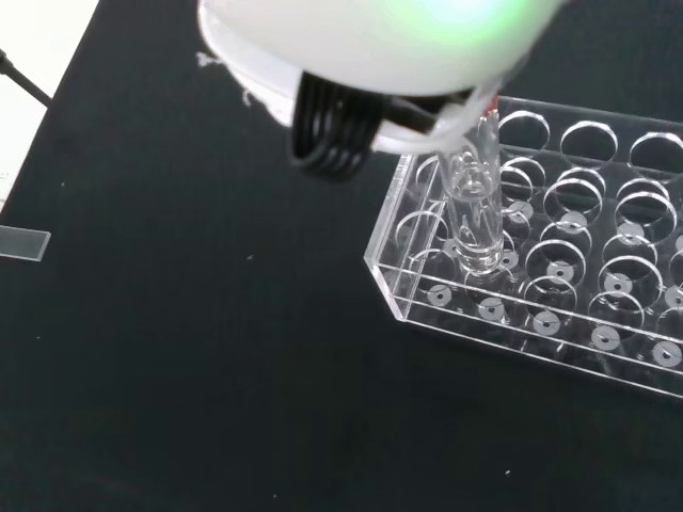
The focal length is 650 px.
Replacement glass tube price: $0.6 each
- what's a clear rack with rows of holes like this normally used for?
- It's normally used to hold test tubes upright.
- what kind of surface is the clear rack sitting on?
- It's sitting on a plain dark, nearly black surface.
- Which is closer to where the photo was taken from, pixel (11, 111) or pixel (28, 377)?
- Pretty sure it's pixel (28, 377).
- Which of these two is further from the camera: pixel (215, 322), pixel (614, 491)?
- Pixel (215, 322).
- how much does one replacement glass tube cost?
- $0.6 each
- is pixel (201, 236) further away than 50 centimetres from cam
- no
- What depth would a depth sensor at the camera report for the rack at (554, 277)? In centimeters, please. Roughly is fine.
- 29 centimetres.
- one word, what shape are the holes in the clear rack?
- Round
